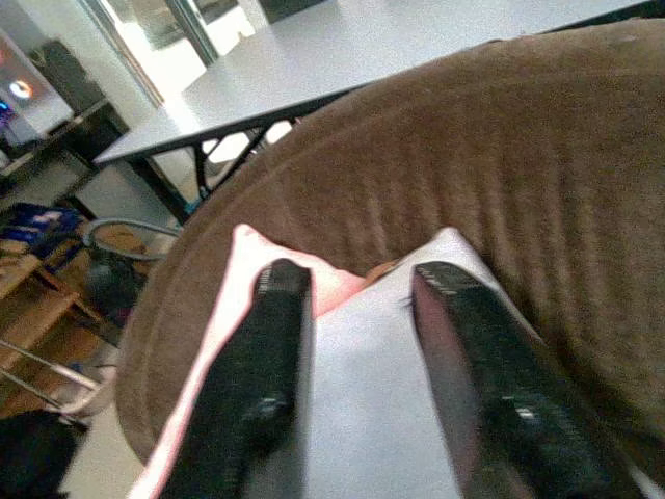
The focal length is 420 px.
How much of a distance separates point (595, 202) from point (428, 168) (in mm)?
148

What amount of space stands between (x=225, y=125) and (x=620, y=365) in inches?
23.74

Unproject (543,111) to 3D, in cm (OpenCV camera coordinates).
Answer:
(18.2, -11.6, 36.3)

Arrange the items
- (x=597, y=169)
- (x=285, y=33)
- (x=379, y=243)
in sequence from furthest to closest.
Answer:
(x=285, y=33) > (x=379, y=243) > (x=597, y=169)

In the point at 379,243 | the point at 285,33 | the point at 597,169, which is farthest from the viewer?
the point at 285,33

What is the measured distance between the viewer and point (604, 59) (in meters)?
0.350

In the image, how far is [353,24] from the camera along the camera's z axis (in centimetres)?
80.5

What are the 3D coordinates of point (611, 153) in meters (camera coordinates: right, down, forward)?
(0.221, -0.074, 0.334)

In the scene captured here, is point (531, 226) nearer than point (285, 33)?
Yes

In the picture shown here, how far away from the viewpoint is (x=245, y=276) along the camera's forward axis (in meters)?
0.433

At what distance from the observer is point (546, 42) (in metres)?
0.393

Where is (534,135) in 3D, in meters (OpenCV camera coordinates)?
(0.176, -0.096, 0.367)

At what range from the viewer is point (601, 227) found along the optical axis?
0.346 metres

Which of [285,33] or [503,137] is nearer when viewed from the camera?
[503,137]

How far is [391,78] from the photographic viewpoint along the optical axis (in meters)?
0.474

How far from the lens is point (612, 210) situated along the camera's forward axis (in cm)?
33.8

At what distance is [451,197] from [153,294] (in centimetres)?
36.9

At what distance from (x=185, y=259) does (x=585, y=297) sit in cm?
42.7

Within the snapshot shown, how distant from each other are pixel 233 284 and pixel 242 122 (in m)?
0.321

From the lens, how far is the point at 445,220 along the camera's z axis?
0.421 metres

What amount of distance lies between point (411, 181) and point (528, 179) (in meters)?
0.110

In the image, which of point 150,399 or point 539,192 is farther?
point 150,399

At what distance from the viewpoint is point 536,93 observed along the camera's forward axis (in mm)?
370
